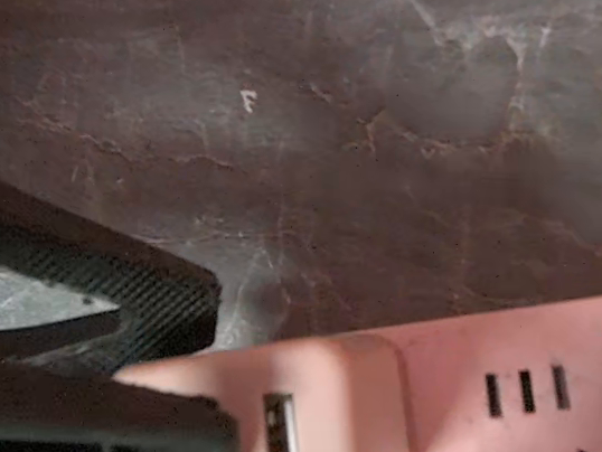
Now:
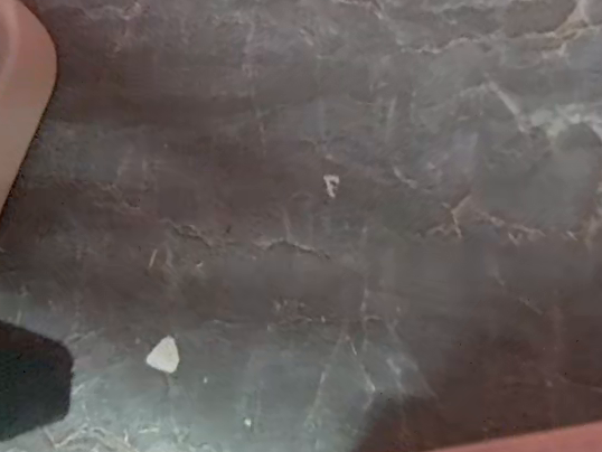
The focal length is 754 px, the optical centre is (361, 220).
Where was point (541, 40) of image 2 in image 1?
out of view
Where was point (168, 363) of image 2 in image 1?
hidden
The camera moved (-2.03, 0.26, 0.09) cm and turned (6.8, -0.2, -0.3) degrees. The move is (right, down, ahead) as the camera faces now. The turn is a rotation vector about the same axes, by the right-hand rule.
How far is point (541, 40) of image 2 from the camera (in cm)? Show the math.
In image 1: out of view, so can't triangulate
Depth ≈ 18.8 cm
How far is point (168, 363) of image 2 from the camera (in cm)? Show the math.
In image 1: hidden, so can't triangulate
Depth ≈ 19.3 cm
